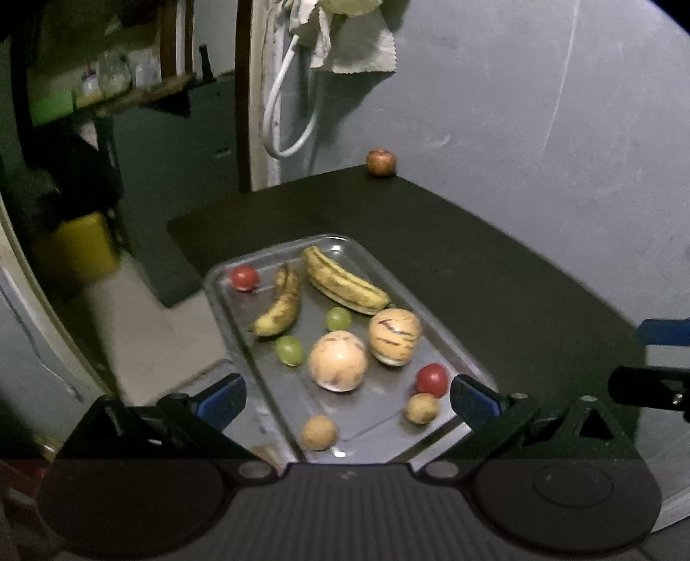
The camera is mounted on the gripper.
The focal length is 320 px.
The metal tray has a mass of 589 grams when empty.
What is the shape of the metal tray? Rectangular with rounded corners
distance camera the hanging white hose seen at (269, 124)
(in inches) about 23.4 inches
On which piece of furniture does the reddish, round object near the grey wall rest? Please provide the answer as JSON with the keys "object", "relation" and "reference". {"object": "reddish round object", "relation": "on", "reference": "dark table"}
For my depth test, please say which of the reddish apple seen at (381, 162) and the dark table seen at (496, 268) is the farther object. the reddish apple
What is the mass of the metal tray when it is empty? The metal tray has a mass of 589 grams when empty.
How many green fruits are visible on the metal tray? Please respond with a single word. Two
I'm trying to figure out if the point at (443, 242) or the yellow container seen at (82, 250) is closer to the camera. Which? the point at (443, 242)
